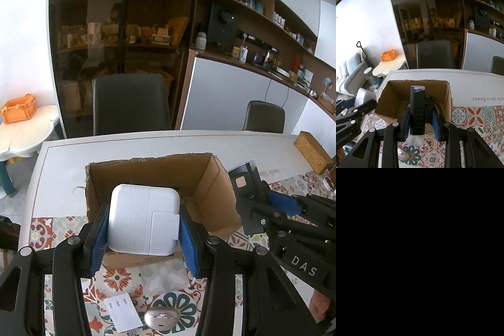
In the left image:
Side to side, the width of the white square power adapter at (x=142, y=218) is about 4.3 centimeters.
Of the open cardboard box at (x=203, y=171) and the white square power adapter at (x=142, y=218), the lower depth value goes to the white square power adapter.
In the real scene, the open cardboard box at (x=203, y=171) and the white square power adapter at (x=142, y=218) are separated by 26.7 centimeters, point to point.
